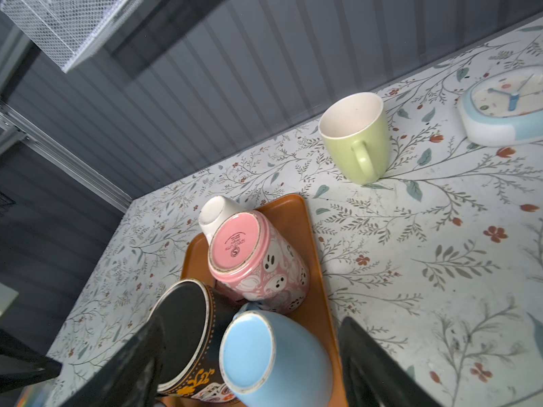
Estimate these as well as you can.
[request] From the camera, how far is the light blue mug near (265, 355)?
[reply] about 18.7 cm
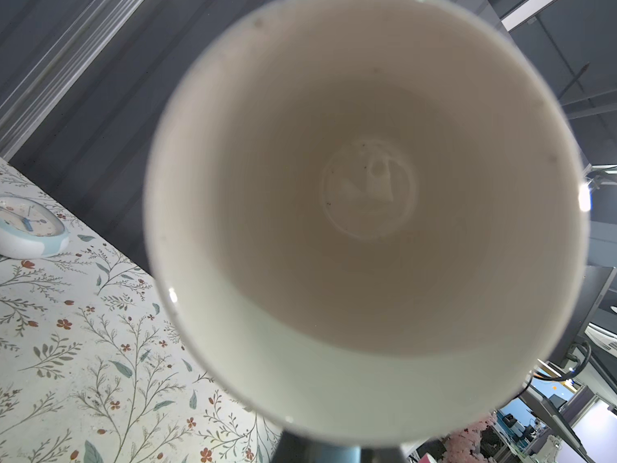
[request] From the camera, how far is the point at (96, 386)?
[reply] about 36.7 cm
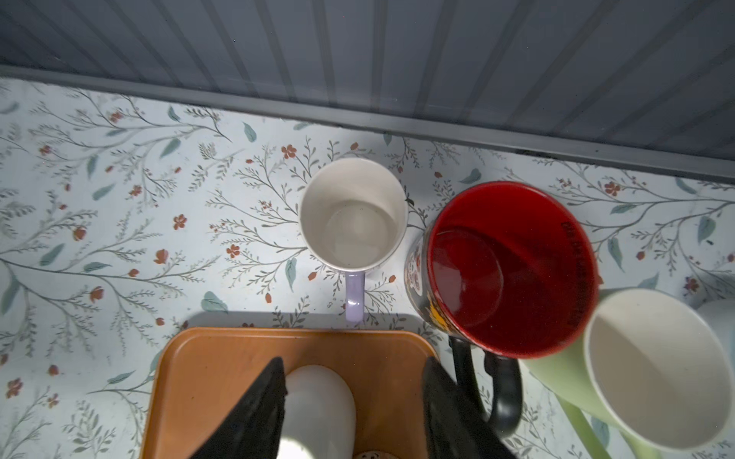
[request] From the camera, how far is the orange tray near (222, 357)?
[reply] about 25.4 cm
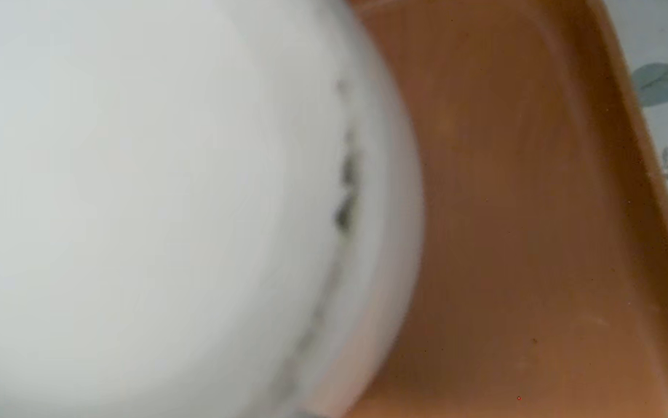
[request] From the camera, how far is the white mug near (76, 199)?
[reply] about 4.1 cm
